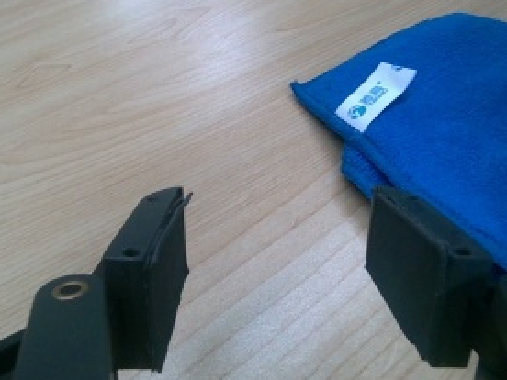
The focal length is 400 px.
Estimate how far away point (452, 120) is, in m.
0.169
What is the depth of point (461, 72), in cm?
18.0
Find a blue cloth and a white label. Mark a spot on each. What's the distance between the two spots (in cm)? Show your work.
Blue cloth: pixel (498, 138), depth ≈ 15.1 cm
White label: pixel (386, 83), depth ≈ 18.9 cm
Difference in the image plane ≈ 4.3 cm
Depth difference = 18.9 − 15.1 = 3.8 cm
Total distance = √(difference in the image plane² + depth difference²) = √(4.3² + 3.8²) = 5.7 cm
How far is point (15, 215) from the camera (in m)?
0.172
